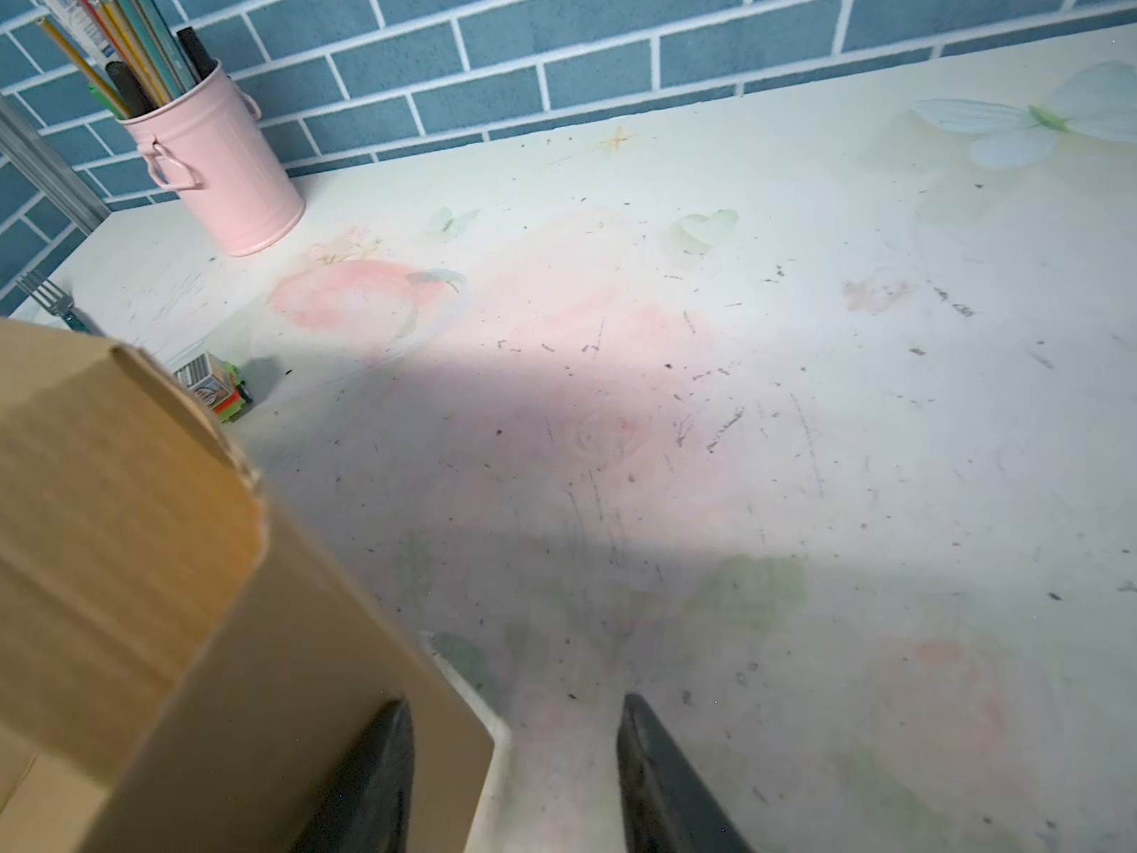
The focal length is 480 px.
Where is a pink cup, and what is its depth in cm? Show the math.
Pixel: (199, 140)
Opposite edges: (178, 193), (266, 141)
Span in pixels = sqrt((266 - 178)^2 + (193 - 141)^2) = 102 px
Physical span: about 8.6 cm
Depth = focal length * physical span / span in pixels = 480 * 8.6 / 102 = 40.5 cm
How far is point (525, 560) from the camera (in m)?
0.219
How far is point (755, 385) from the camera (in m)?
0.236
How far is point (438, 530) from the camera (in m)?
0.240
